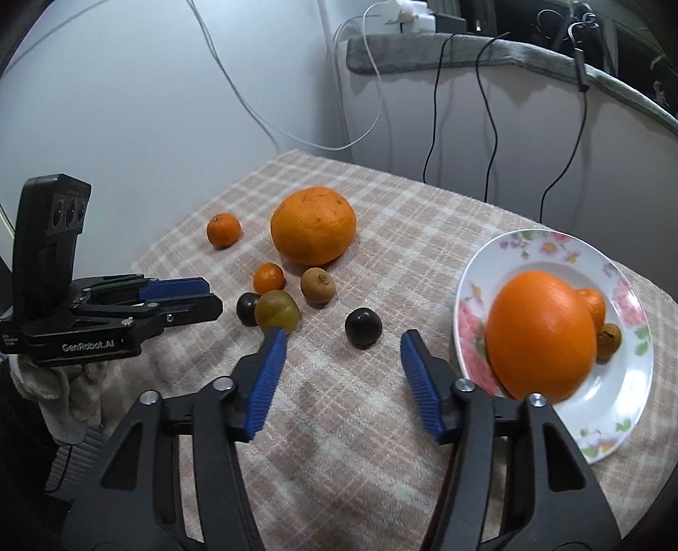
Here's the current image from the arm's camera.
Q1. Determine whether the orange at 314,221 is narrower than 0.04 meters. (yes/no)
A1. no

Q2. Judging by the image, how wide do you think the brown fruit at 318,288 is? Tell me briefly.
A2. Looks like 0.025 meters.

